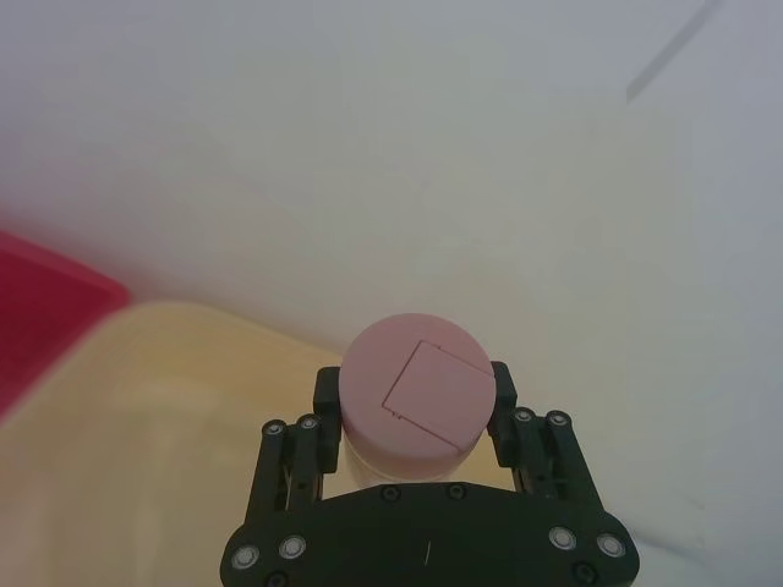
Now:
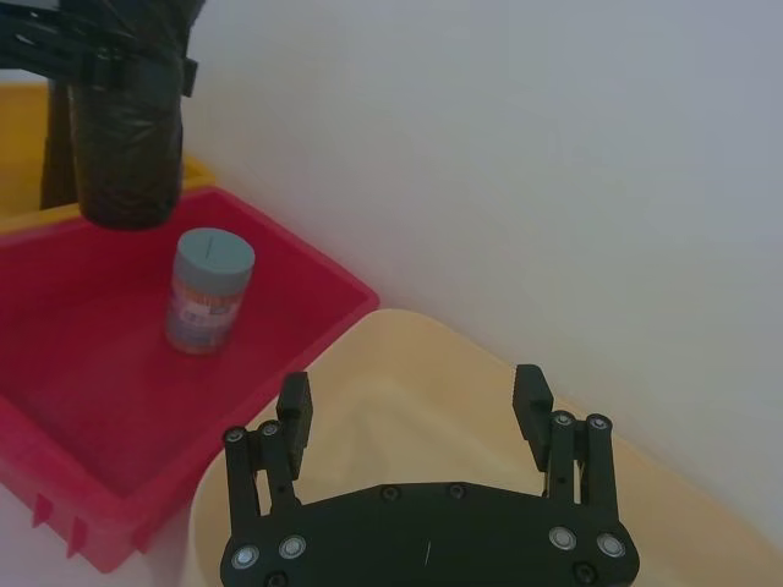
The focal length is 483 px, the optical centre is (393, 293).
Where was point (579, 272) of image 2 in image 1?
[349, 221]
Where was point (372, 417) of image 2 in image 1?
[150, 423]
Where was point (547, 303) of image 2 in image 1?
[325, 259]
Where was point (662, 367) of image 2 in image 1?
[449, 306]
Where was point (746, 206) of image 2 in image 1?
[496, 131]
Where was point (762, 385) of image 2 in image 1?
[537, 309]
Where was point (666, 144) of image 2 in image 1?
[407, 68]
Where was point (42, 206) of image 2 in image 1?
out of view
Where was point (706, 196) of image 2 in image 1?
[457, 124]
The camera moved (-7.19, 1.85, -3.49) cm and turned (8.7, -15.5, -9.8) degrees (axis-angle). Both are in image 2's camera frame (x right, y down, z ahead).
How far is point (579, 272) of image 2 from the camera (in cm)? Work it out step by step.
Match in image 1: (349, 221)
Lens distortion: small
With the camera's turn undone = (349, 221) rotated by (-8.7, 15.5, 9.8) degrees = (487, 299)
Disparity in x = 487 − 579 = -92 px
Pixels from centre = 487 − 393 = 94 px
Depth = (focal length × move right − pixels from centre × move ahead) ÷ disparity = (483 × (-7.19) − 94 × (-3.49)) ÷ (-92) = (-3472.77 − (-328.06)) ÷ (-92) = -3144.71 ÷ (-92) = 34.2 cm
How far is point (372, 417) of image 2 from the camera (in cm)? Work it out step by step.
Match in image 1: (150, 423)
Lens distortion: small
With the camera's turn undone = (150, 423) rotated by (-8.7, 15.5, 9.8) degrees = (267, 457)
Disparity in x = 267 − 372 = -105 px
Pixels from centre = 267 − 393 = -126 px
Depth = (focal length × move right − pixels from centre × move ahead) ÷ disparity = (483 × (-7.19) − (-126) × (-3.49)) ÷ (-105) = (-3472.77 − 439.74) ÷ (-105) = -3912.51 ÷ (-105) = 37.3 cm
